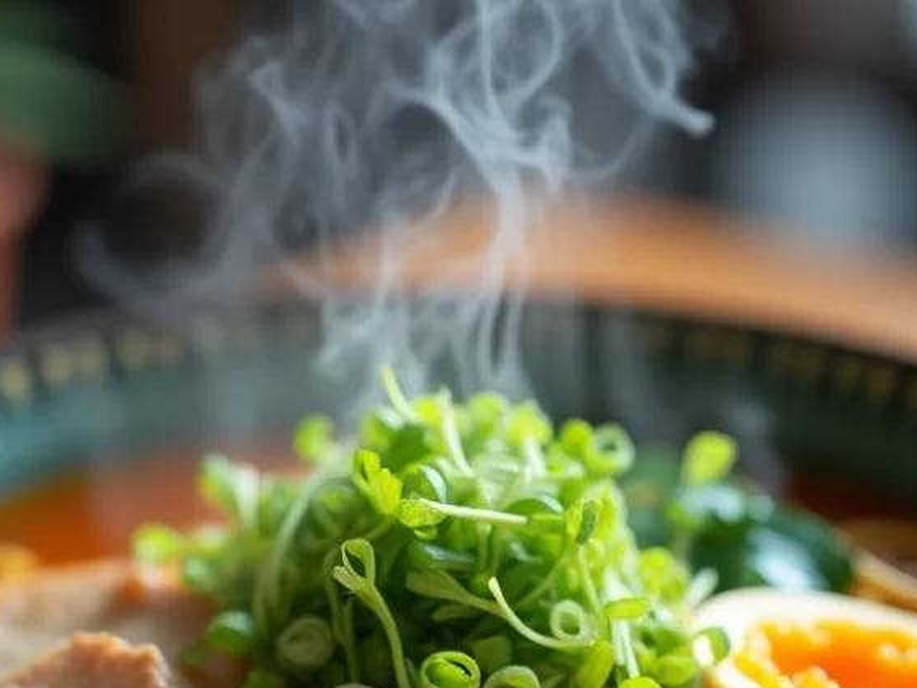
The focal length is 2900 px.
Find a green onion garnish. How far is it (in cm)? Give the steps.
Location: (444, 579)
Edge pixels: (143, 556), (691, 572)
Size in pixels = √((691 − 143)² + (572 − 556)²) = 548 px
Real size ≈ 7.2 cm
Depth = focal length × real size ÷ size in pixels = 2900 × 7.2 ÷ 548 = 38.1 cm
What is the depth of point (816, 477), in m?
0.461
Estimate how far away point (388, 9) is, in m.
0.499
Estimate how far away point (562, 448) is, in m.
0.402
